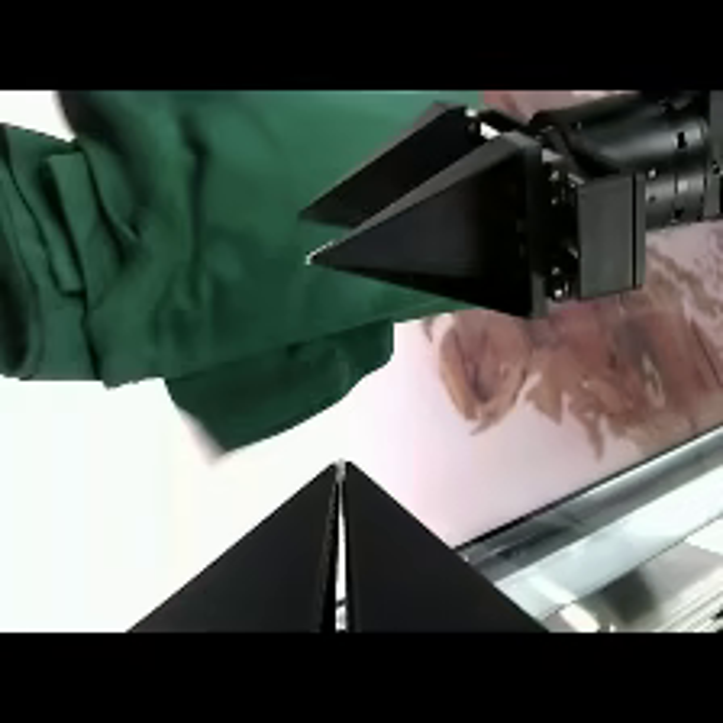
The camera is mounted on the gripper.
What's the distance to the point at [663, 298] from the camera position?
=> 65.1 cm
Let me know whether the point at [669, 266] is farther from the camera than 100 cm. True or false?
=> False
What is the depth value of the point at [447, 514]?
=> 53.0 cm
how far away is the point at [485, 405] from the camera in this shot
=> 55.0 cm
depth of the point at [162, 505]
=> 43.5 cm
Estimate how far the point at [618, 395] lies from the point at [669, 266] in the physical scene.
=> 12.9 cm
